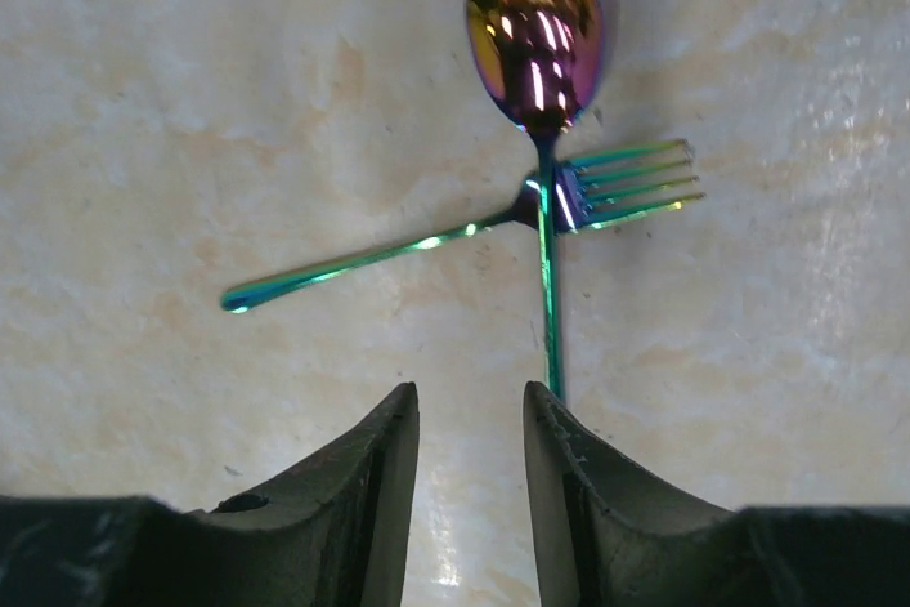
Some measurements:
The distance separating the spoon at (536,38) from the fingertips is 9.8 cm.
In the photo, the fork handle at (259,290) is found to the left of the gripper.
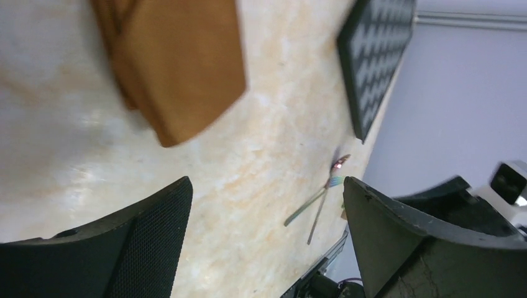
The distance separating the black-and-grey checkered board at (376,33) from the fingertips is 37.9 cm.
In the photo, the cloth at (171,38) is found to the left of the gripper.
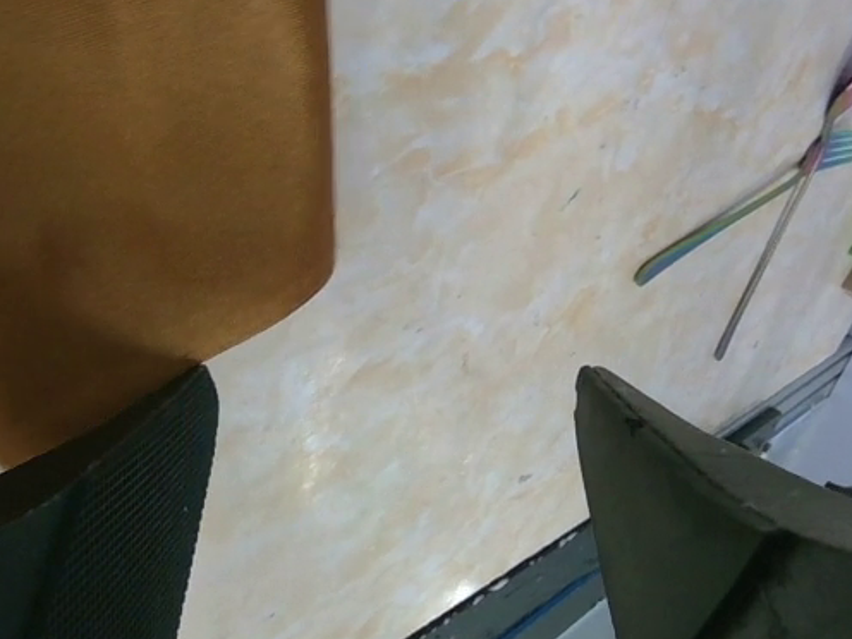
The distance separating the cloth at (43,40) from the fingertips is 8.7 cm.
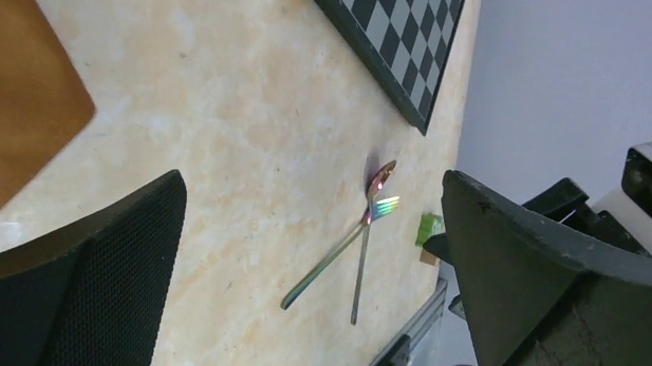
The distance separating the spoon at (386,171) from the fingertips is 37.8 cm.
